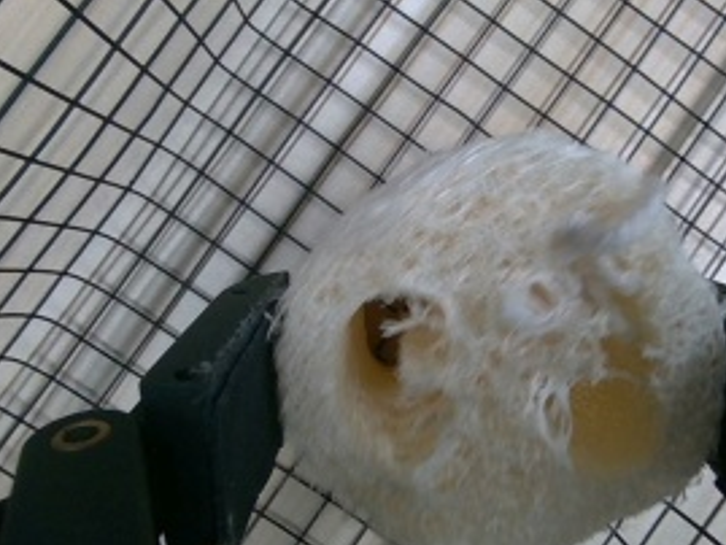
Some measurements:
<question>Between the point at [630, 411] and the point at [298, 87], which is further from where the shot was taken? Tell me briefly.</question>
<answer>Looks like the point at [298, 87].</answer>
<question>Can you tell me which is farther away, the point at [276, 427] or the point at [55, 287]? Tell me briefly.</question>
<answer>The point at [55, 287].</answer>
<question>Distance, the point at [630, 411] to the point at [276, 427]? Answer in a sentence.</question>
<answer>They're about 5.0 centimeters apart.</answer>
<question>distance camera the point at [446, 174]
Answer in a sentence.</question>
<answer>I'd estimate 7.8 centimeters.</answer>
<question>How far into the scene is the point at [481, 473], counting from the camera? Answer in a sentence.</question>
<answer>It's roughly 7.7 centimeters from the lens.</answer>
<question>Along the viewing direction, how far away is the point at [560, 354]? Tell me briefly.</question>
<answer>Roughly 7.4 centimeters.</answer>
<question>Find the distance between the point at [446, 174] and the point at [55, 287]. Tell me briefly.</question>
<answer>Roughly 12.3 centimeters in a straight line.</answer>
